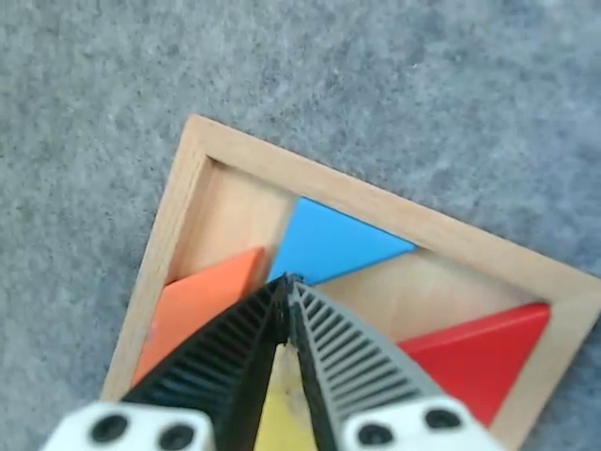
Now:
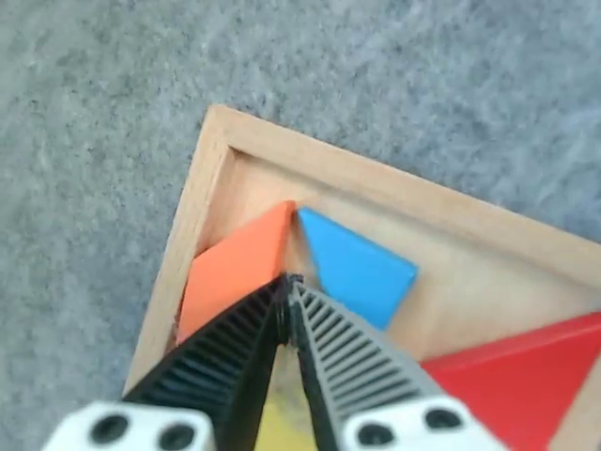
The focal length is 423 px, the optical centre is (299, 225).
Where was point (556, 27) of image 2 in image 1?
[392, 101]
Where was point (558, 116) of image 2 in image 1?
[399, 174]
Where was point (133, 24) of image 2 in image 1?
[47, 99]
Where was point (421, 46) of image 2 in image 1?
[287, 118]
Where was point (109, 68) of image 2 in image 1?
[29, 137]
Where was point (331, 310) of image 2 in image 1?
on the gripper
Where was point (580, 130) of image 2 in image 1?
[417, 186]
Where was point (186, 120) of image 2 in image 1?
[99, 182]
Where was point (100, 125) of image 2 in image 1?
[25, 187]
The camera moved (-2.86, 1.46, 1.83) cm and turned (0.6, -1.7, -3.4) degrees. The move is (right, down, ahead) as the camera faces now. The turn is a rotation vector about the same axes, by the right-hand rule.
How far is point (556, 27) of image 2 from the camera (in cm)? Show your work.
Match in image 1: (392, 101)
Lens distortion: small
With the camera's turn undone = (392, 101) rotated by (-0.6, 1.7, 3.4) degrees = (412, 111)
Disparity in x = 412 - 556 = -144 px
Pixels from centre = 412 - 299 = 113 px
Depth = (focal length · move right - pixels from centre · move ahead) / disparity = (423 · (-2.86) - 113 · 1.83) / (-144) = (-1209.78 - 206.79) / (-144) = -1416.57 / (-144) = 9.8 cm
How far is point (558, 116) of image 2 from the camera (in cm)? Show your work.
Match in image 1: (399, 174)
Lens distortion: small
With the camera's turn undone = (399, 174) rotated by (-0.6, 1.7, 3.4) degrees = (415, 185)
Disparity in x = 415 - 558 = -143 px
Pixels from centre = 415 - 299 = 116 px
Depth = (focal length · move right - pixels from centre · move ahead) / disparity = (423 · (-2.86) - 116 · 1.83) / (-143) = (-1209.78 - 212.28) / (-143) = -1422.06 / (-143) = 9.9 cm
